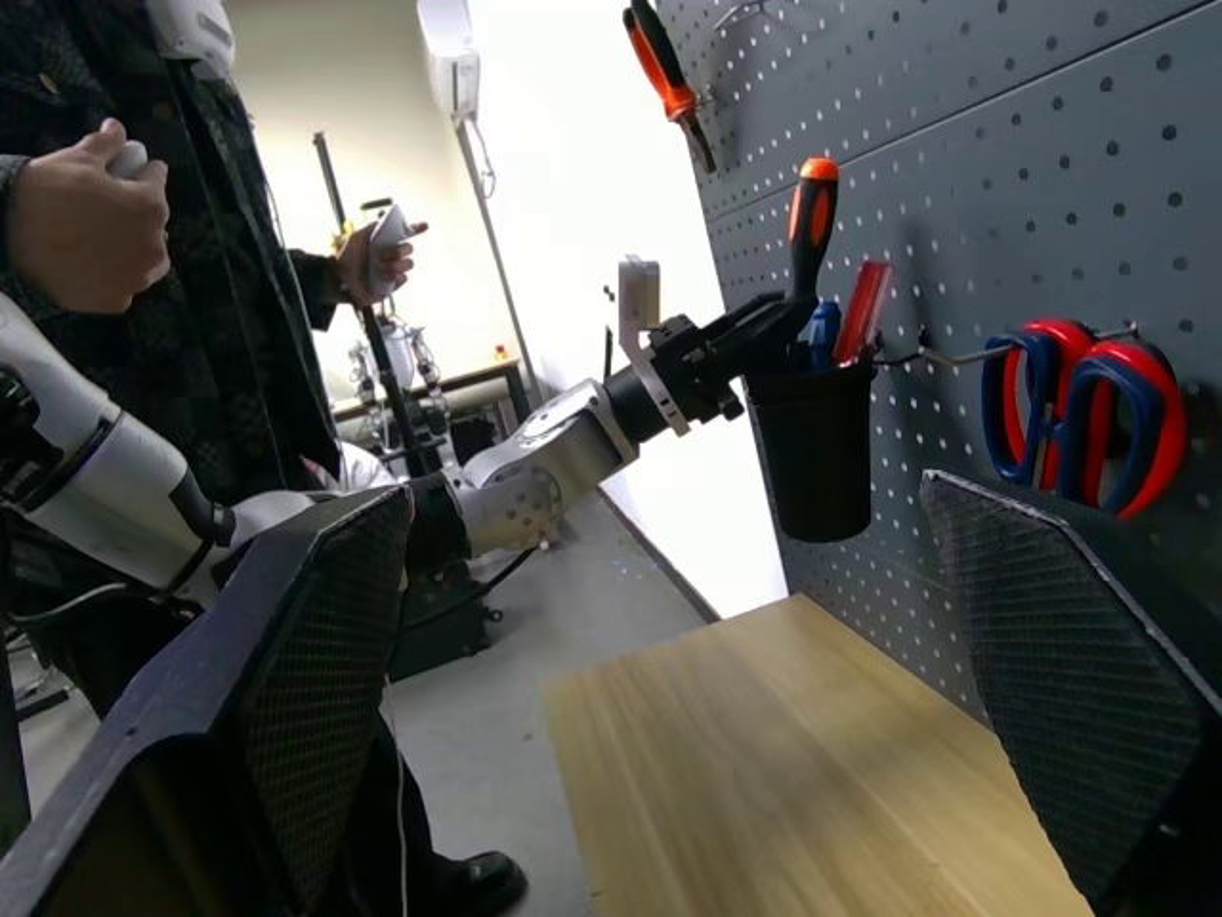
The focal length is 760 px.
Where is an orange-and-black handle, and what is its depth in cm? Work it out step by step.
Pixel: (812, 211)
Edges: (800, 299), (820, 159)
Apparent span = √((820 - 800)² + (299 - 159)²) = 141 px
Real span ≈ 7.9 cm
Distance from the camera = focal length · real span / apparent span = 760 · 7.9 / 141 = 42.6 cm
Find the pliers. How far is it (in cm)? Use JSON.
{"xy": [655, 52], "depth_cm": 63.0}
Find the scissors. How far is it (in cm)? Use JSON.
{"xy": [1075, 381], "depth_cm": 29.9}
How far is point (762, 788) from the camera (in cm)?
50.2
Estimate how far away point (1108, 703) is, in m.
0.068
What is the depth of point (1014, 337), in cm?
31.4
